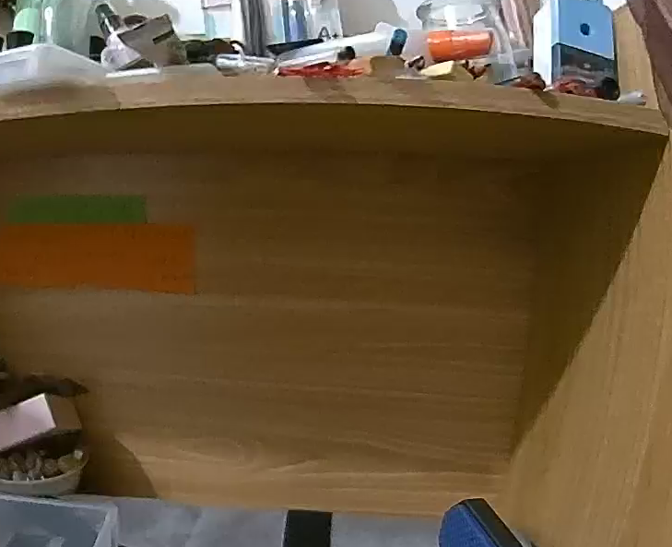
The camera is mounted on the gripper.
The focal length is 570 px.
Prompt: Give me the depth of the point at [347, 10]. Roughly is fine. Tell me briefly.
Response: Roughly 514 millimetres from the viewpoint.

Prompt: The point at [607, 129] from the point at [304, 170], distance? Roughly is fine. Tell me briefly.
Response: Best guess: 278 millimetres.

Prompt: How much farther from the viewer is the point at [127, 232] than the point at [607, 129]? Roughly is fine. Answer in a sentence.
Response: The point at [127, 232] is 199 millimetres farther back.

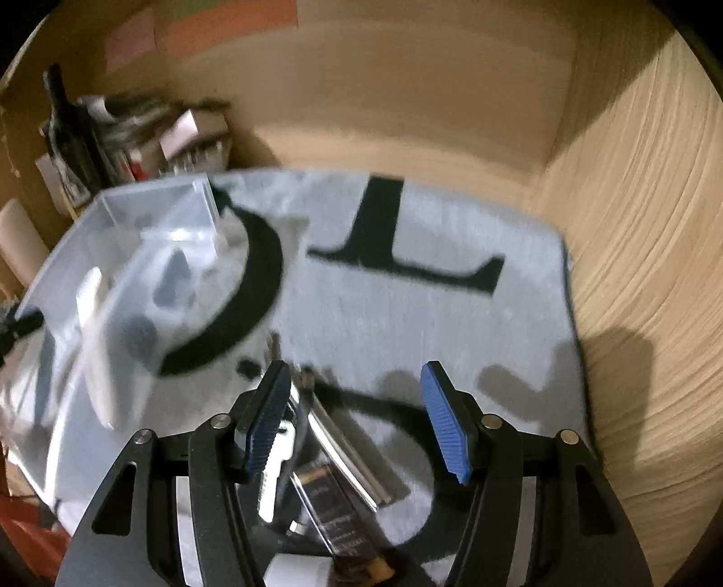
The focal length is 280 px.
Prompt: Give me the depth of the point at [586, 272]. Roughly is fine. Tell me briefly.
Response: Roughly 182 millimetres from the viewpoint.

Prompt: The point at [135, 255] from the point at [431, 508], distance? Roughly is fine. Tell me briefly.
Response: Best guess: 353 millimetres.

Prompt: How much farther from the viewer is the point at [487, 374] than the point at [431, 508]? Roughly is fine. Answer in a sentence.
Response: The point at [487, 374] is 51 millimetres farther back.

